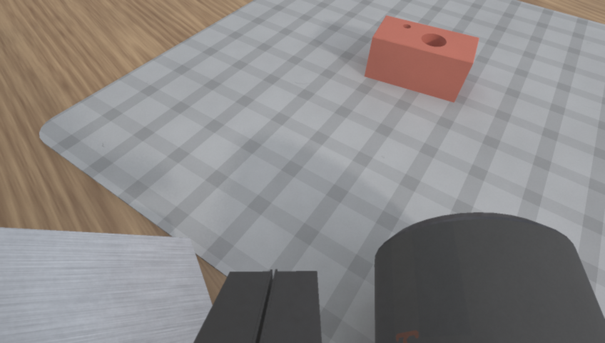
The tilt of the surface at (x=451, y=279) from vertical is 58 degrees.
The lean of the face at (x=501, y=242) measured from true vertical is 81 degrees.
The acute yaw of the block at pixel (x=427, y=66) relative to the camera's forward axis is 68 degrees.
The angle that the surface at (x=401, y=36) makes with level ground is 0 degrees.
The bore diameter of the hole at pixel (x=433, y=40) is 17 millimetres.
